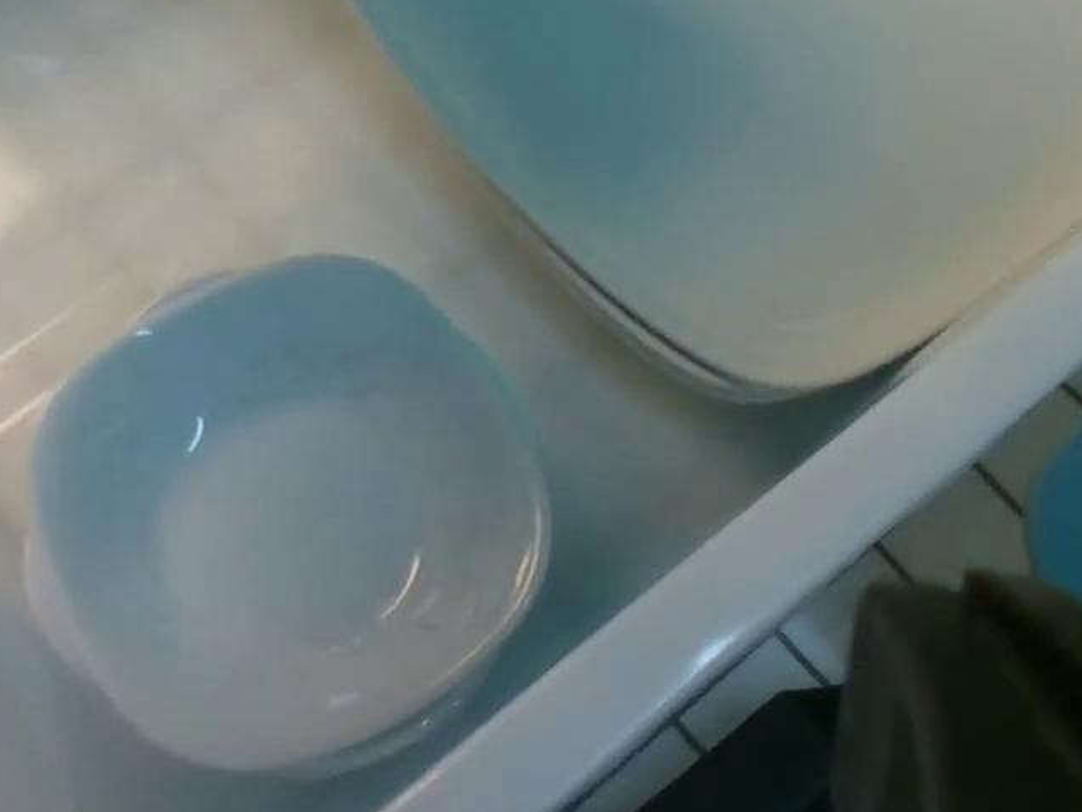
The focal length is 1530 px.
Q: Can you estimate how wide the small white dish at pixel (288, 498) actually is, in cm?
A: 12.9 cm
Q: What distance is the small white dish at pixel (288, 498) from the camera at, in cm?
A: 41.4 cm
